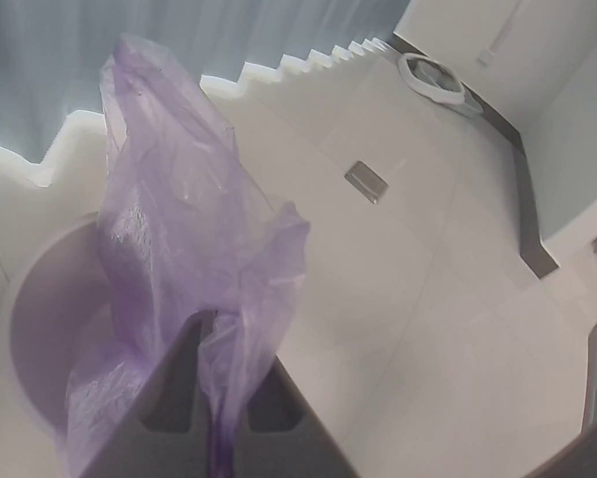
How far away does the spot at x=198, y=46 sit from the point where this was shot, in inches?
22.0in
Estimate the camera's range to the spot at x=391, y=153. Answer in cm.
100.8cm
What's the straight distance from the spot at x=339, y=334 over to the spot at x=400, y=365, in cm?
15.3cm
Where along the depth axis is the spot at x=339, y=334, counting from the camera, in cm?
59.7cm
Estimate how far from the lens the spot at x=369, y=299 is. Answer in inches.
26.4in
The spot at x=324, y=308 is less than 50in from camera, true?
yep
